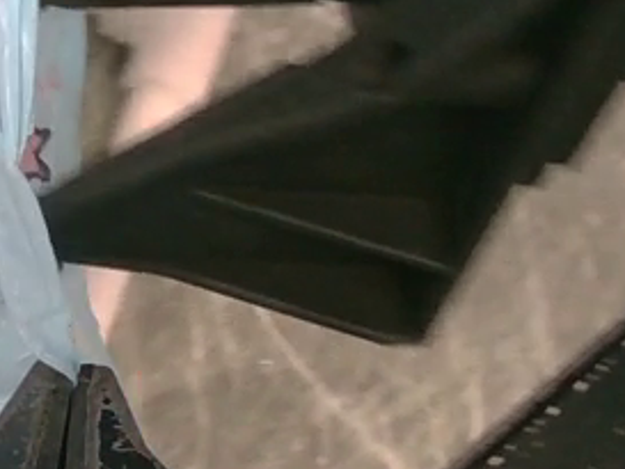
Is it the case that the point at 337,392 is closer to the camera than the point at 394,145? -> no
Which is farther away in this picture, the point at 541,396 or the point at 69,467? Answer in a sentence. -> Between the point at 541,396 and the point at 69,467, the greater distance from the camera belongs to the point at 541,396.
Judging from the image, how far is the point at 69,467 from the point at 138,140? Answer in a sentence. -> As the crow flies, the point at 69,467 to the point at 138,140 is 90 millimetres.
In this image, is the point at 104,1 over 600 millimetres away from the camera? -> no
